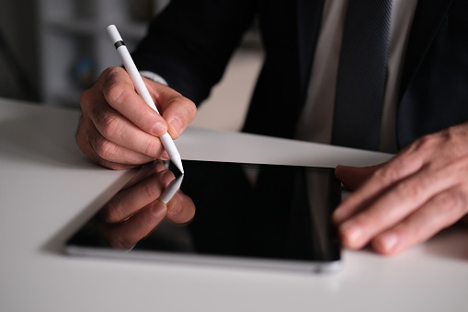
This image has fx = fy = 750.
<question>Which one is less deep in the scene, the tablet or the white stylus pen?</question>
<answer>The tablet.</answer>
